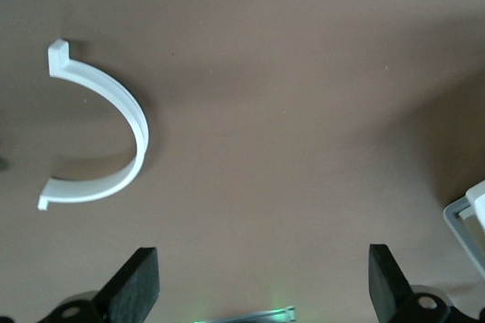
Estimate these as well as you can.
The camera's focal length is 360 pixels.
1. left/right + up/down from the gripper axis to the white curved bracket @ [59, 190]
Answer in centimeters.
24.1 cm left, 3.6 cm down.
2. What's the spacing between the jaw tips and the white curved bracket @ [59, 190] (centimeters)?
32.8 cm.
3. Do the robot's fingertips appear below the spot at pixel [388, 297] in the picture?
No.
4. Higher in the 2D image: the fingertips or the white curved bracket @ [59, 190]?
The white curved bracket @ [59, 190].
